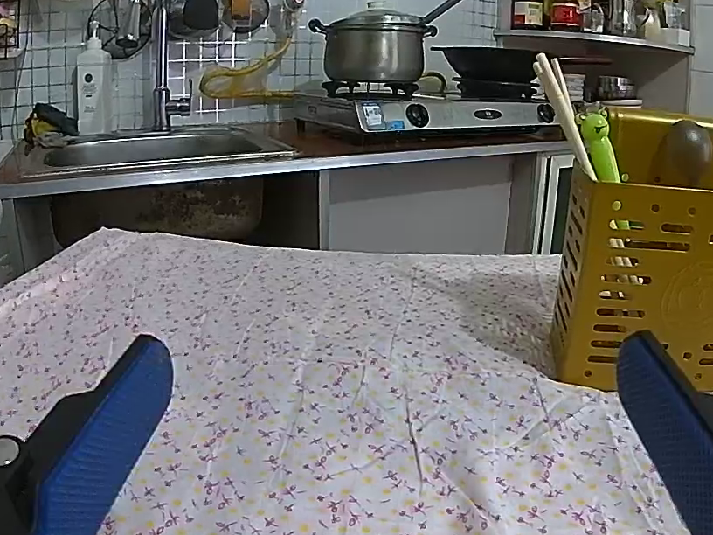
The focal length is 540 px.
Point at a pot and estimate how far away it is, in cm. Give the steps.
Location: (379, 43)
Opposite edges: (387, 8), (395, 83)
Apparent span = √((395 − 387)² + (83 − 8)²) = 75 px
True span ≈ 17.8 cm
Distance from the camera = focal length × true span ÷ apparent span = 540 × 17.8 ÷ 75 = 128.2 cm
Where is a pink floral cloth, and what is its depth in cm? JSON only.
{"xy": [370, 528], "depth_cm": 19.2}
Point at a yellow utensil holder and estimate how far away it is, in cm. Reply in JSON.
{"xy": [699, 267], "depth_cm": 27.1}
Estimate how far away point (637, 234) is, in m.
0.28
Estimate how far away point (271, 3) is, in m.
1.42
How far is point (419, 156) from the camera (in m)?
1.08
